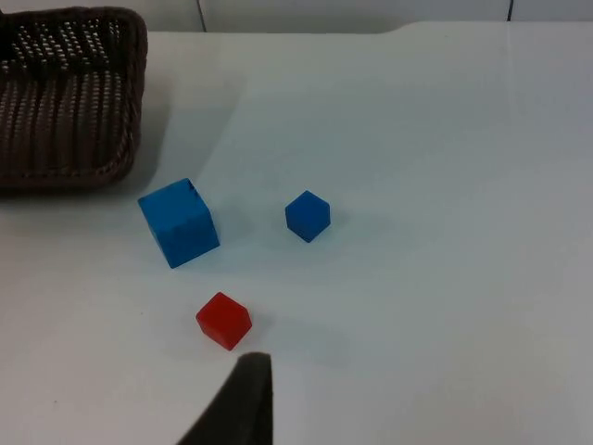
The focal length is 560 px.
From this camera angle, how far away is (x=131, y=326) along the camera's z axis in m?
0.470

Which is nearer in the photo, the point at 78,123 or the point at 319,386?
the point at 319,386

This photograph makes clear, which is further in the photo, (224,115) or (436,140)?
(224,115)

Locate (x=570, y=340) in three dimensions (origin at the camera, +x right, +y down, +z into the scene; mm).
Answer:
(203, 76, 422)

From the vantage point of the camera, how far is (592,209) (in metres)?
0.501

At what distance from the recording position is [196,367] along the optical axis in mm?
439

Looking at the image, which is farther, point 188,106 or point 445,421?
point 188,106

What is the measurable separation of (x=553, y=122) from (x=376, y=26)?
285mm

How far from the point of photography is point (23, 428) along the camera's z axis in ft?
1.382

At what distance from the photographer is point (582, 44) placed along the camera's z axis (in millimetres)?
661

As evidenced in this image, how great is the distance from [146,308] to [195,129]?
0.775 feet

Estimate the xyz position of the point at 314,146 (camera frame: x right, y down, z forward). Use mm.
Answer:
(20, -98, 594)

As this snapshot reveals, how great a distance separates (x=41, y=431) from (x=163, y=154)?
0.304m

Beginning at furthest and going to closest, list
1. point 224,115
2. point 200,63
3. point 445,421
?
point 200,63, point 224,115, point 445,421

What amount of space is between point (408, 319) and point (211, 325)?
154 millimetres

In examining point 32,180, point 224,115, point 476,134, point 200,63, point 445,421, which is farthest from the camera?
point 200,63

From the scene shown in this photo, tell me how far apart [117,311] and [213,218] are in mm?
124

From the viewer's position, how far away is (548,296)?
0.449 metres

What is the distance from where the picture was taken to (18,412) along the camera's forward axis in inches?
16.95

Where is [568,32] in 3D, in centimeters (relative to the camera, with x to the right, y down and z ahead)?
(32.5, -24.5, 67.9)

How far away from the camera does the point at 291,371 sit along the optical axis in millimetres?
429

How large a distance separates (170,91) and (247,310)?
1.109ft

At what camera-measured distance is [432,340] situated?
0.433 m
